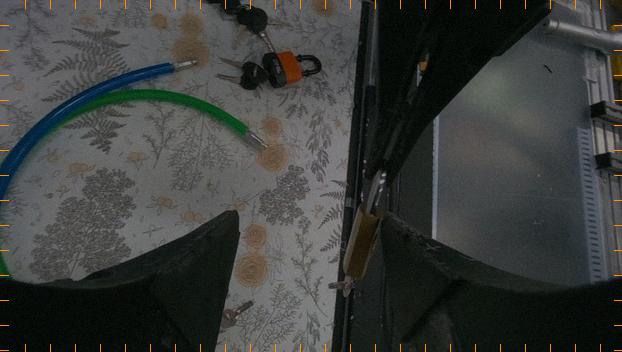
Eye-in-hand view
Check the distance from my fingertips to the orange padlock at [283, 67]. Around 12.7 in
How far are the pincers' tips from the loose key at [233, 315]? Around 10.7 in
